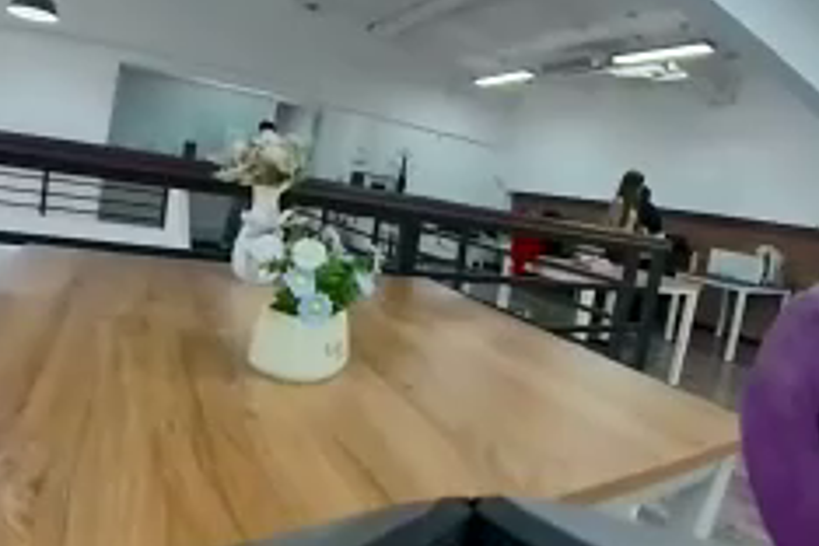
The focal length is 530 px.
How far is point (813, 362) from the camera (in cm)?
24.4
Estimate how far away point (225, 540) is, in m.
0.295
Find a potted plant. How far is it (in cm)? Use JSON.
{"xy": [313, 274], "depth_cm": 56.1}
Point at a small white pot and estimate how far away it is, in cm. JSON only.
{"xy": [295, 351], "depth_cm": 58.1}
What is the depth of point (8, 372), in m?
0.424
